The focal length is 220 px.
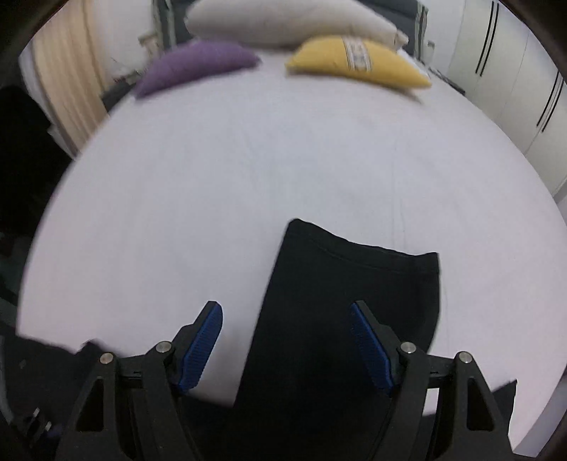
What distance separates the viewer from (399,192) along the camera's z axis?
24.9 centimetres

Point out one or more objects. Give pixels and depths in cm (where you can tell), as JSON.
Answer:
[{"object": "pant leg", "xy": [340, 319], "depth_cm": 17.6}, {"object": "purple cushion", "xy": [198, 65], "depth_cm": 42.4}, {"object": "yellow cushion", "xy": [358, 64]}, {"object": "white pillow", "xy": [283, 21]}]

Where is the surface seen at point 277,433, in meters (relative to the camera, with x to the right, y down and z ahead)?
(-0.004, 0.154, 0.130)

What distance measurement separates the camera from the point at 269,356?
165 mm

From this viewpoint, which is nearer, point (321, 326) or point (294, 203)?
point (321, 326)

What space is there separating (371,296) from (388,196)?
13.3cm

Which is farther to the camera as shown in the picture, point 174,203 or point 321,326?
point 174,203

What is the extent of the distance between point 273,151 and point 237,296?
196 millimetres

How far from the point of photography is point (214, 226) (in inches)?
9.06

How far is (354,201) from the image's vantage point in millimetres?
240

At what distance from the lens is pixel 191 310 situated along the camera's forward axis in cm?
18.8

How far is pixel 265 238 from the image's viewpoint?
0.728ft

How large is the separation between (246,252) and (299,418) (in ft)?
0.534

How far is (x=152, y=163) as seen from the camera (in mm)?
287

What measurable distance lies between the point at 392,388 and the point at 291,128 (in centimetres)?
33.8

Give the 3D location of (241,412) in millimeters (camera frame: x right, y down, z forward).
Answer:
(-35, 141, 141)

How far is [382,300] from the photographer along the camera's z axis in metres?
0.182

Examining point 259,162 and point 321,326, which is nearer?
point 321,326
